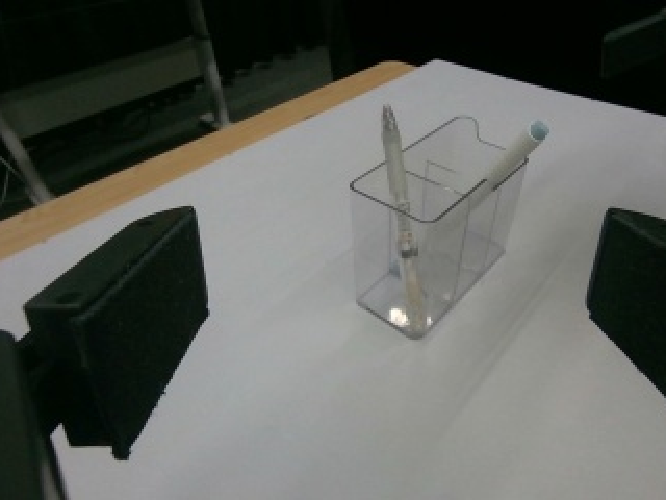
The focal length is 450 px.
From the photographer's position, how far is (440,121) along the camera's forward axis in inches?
21.91

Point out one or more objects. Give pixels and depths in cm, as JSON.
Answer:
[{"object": "box", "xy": [438, 221], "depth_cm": 24.4}]

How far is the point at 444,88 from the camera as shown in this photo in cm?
63.4

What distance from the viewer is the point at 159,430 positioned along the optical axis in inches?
10.82

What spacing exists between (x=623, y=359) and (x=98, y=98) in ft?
6.10

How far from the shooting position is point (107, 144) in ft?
6.73

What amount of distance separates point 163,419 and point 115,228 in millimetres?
222

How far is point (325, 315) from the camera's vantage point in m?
0.33

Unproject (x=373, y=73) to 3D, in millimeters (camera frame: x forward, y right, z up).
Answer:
(734, 68, 287)

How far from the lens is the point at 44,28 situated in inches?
64.28

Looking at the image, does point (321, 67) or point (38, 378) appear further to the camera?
point (321, 67)

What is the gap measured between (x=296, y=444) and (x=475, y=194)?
0.18 meters

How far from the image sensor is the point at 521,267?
35.3 centimetres

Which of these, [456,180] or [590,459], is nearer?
[590,459]

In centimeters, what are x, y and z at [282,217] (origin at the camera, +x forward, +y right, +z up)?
(42.7, -4.7, 3.0)

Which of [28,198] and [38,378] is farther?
[28,198]

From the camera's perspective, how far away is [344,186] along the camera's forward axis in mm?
460
